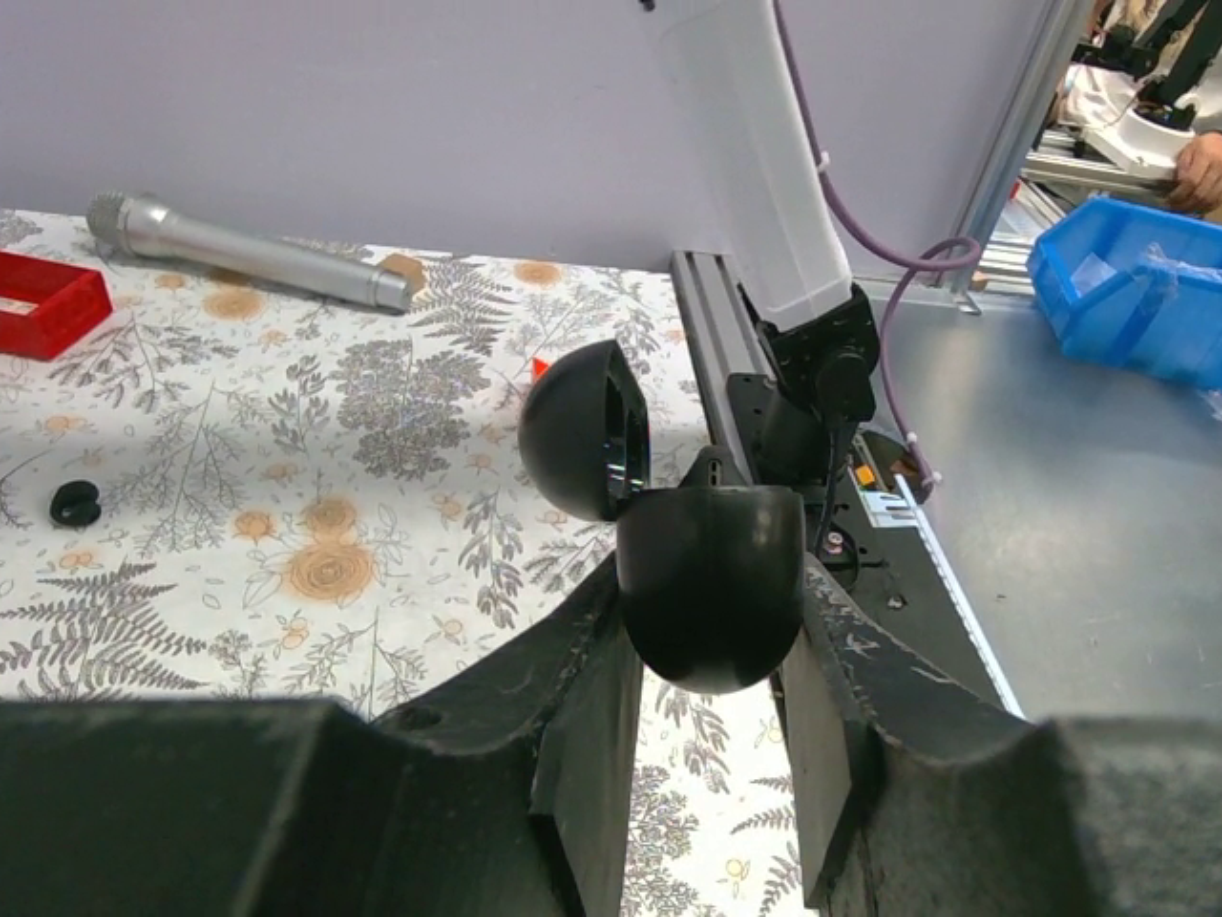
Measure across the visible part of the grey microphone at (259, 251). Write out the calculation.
Actual size ≈ 23.2 cm
Endpoints: (88, 212), (408, 285)
Size in pixels = √((408 − 88)² + (285 − 212)²) = 328 px
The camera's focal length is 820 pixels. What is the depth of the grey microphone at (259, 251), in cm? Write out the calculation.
Depth = focal length × actual size ÷ size in pixels = 820 × 23.2 ÷ 328 = 58.0 cm
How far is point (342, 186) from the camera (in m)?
0.699
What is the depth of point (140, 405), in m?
0.506
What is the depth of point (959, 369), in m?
0.743
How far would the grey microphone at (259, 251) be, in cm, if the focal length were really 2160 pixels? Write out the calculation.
Depth = focal length × actual size ÷ size in pixels = 2160 × 23.2 ÷ 328 = 152.8 cm
